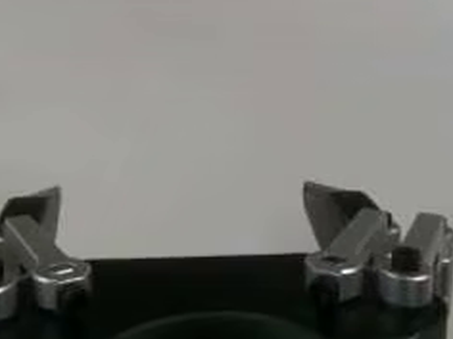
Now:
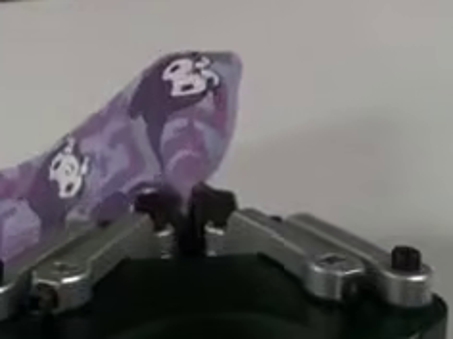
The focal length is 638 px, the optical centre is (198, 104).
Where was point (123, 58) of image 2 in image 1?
[85, 6]
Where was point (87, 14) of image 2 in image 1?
out of view
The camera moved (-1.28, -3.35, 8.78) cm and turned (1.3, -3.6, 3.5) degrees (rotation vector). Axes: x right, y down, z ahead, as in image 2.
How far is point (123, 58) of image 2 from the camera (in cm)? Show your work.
In image 1: (85, 6)
Lens distortion: small
With the camera's turn undone = (85, 6) rotated by (-1.3, 3.6, -3.5) degrees = (121, 27)
Parallax in y = 27 − 58 = -31 px
Pixels from centre = 27 − 104 = -77 px
Depth = (focal length × move down − pixels from centre × move ahead) / parallax = (638 × (-3.35) − (-77) × 8.78) / (-31) = (-2137.3 − (-676.06)) / (-31) = -1461.24 / (-31) = 47.1 cm
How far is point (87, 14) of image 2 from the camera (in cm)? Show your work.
In image 1: out of view, so can't triangulate
Estimated depth ≈ 54.9 cm
